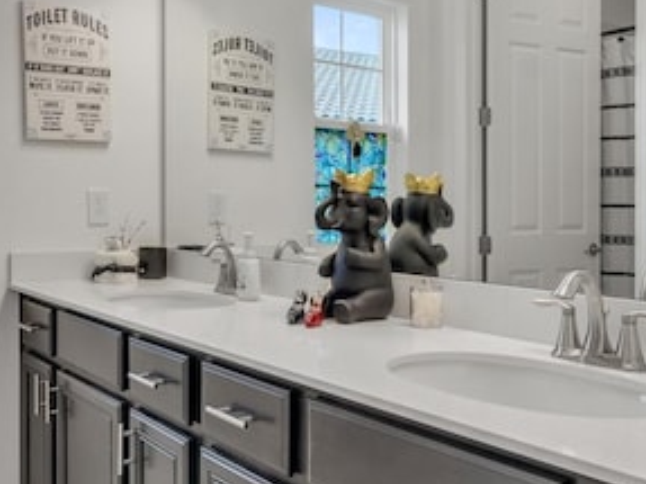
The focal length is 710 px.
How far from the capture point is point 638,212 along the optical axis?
144 cm

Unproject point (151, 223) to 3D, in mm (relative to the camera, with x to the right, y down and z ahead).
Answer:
(-652, -68, 2621)

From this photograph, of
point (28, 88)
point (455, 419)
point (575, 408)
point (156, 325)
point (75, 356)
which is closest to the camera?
point (455, 419)

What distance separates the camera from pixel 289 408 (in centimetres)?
123

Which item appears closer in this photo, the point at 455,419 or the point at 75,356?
the point at 455,419

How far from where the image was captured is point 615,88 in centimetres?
146

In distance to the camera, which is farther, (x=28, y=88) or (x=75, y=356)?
(x=28, y=88)

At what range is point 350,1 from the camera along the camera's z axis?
197cm

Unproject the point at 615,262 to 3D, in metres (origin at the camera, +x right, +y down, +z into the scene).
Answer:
(0.54, 0.04, 1.46)

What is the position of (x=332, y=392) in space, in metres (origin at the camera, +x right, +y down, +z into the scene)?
(0.01, 0.23, 1.13)

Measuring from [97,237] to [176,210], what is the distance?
308mm

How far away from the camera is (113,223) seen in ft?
8.25

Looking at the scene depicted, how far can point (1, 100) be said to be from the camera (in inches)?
87.5

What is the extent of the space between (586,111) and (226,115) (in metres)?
1.26

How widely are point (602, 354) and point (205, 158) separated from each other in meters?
1.53

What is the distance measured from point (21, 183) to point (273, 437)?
148cm

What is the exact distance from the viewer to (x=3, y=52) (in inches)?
87.4

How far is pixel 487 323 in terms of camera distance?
1637 millimetres

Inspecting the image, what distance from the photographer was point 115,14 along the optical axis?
2.49m

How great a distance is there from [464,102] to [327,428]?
2.92ft

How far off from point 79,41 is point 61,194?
545mm

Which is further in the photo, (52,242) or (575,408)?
(52,242)

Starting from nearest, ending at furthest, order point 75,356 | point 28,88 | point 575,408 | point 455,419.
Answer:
point 455,419
point 575,408
point 75,356
point 28,88
